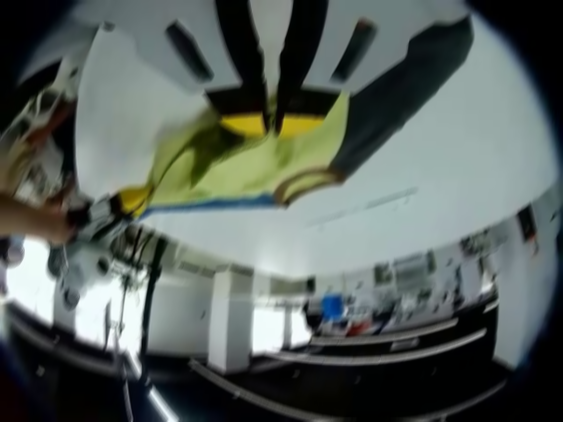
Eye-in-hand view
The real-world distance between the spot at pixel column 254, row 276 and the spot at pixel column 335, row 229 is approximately 2.98 m.
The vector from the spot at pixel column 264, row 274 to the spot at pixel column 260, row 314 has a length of 2.75 m.
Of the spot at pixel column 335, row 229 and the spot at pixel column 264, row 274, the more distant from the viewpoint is the spot at pixel column 264, row 274.
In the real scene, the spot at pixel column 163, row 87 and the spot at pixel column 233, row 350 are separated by 4.70 m, point to point.
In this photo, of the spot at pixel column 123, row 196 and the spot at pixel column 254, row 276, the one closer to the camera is the spot at pixel column 123, row 196.
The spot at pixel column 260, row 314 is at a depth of 5.01 m.
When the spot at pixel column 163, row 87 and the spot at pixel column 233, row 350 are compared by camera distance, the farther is the spot at pixel column 233, row 350.
